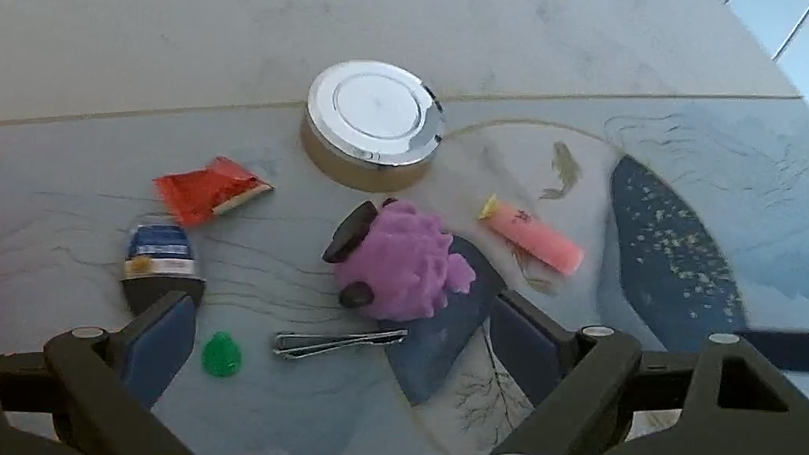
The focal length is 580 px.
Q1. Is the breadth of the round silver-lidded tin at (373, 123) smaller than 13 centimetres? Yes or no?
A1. yes

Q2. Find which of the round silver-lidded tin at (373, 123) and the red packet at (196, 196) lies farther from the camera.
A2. the round silver-lidded tin

